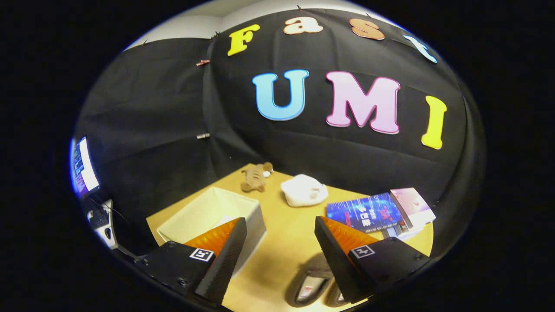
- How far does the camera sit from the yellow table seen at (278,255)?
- roughly 13.8 inches
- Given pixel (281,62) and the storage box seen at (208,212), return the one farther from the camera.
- pixel (281,62)
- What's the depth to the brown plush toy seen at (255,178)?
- roughly 28.1 inches
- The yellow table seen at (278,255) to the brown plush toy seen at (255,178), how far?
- roughly 17.7 inches
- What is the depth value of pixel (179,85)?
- roughly 27.6 inches
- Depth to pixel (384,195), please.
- roughly 17.8 inches
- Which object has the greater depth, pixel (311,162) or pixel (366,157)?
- pixel (311,162)
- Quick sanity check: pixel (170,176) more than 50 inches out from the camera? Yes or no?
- no
